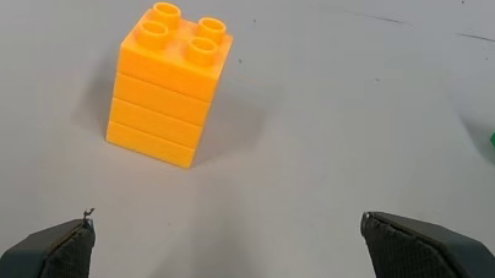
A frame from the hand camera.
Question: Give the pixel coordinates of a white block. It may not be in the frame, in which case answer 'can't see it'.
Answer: can't see it

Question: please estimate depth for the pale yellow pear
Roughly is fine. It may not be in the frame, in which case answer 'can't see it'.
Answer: can't see it

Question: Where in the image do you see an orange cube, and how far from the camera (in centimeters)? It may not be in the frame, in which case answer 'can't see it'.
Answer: [172, 82], 15 centimetres

